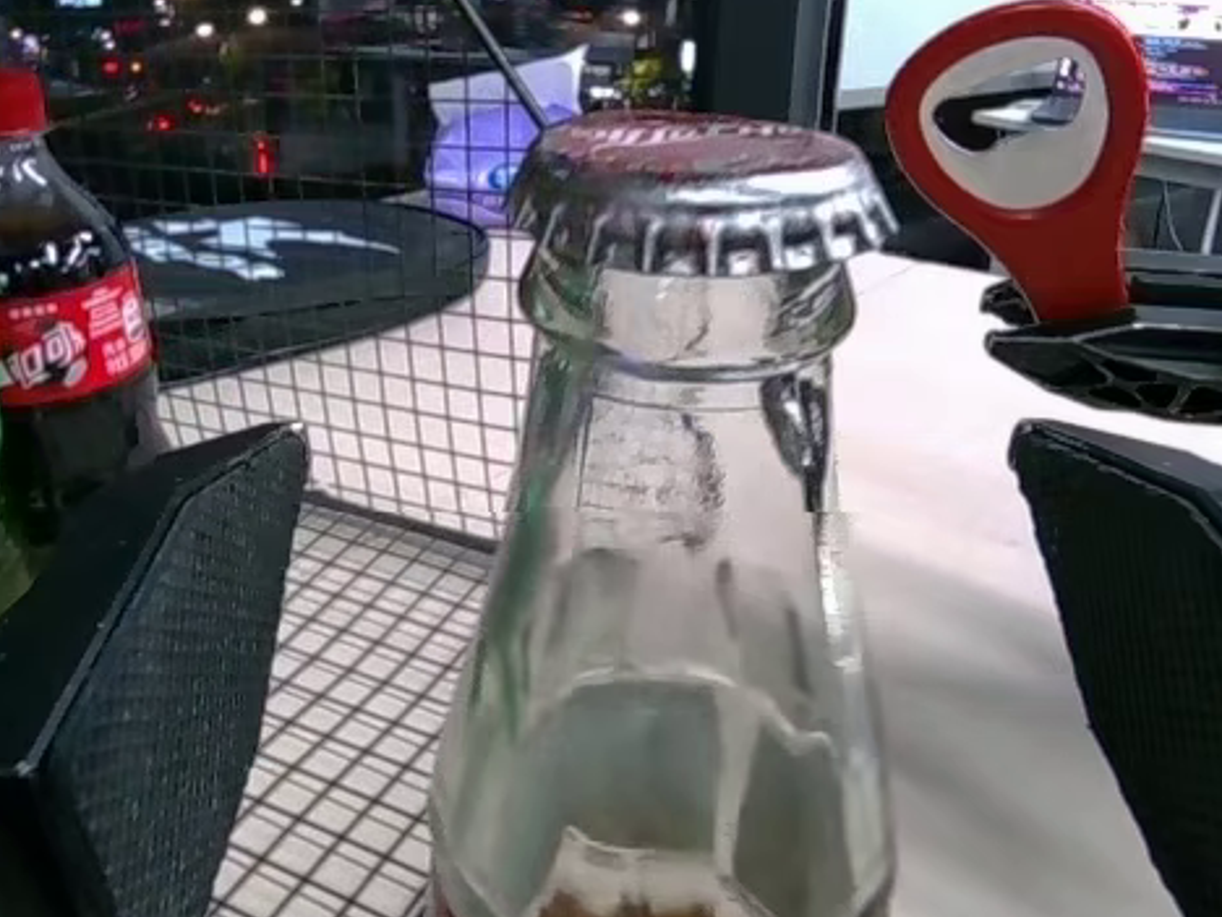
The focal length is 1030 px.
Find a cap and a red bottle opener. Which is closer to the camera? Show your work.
Cap: at (643, 192), depth ≈ 8.1 cm
Red bottle opener: at (1045, 197), depth ≈ 22.0 cm
Compare the depths: 8.1 < 22.0
Closer: cap
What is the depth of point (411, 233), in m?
0.628
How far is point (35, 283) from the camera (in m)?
0.283
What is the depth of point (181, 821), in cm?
7.0
